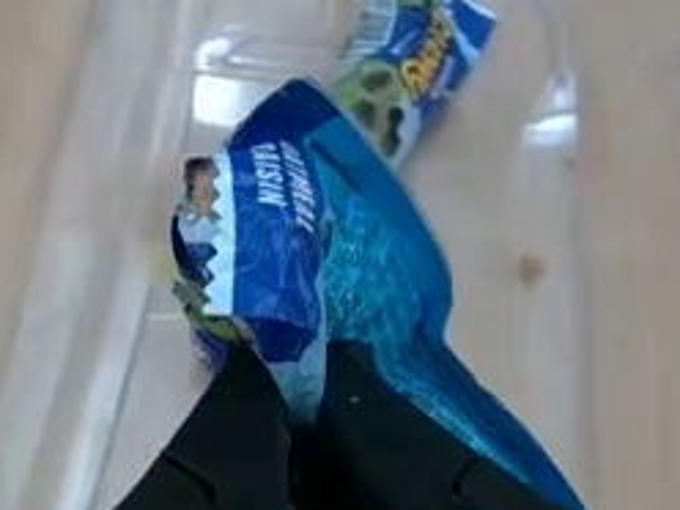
Between the blue-and-silver granola bar seen at 319,259 and the surface at 26,267, the one that lies farther from the camera is the surface at 26,267.
Between the blue-and-silver granola bar seen at 319,259 and the surface at 253,445, the distance is 3.0 centimetres.
The z-distance from the camera to the surface at 357,154 is 11.5 centimetres.
The z-distance from the camera to the surface at 577,308 is 25.5 centimetres.
distance from the surface at 470,434 to the surface at 245,437 is roughly 4.1 centimetres
Measured from the camera, the surface at 253,445 is 7.8 centimetres away.
The depth of the surface at 470,434 is 11.3 centimetres.
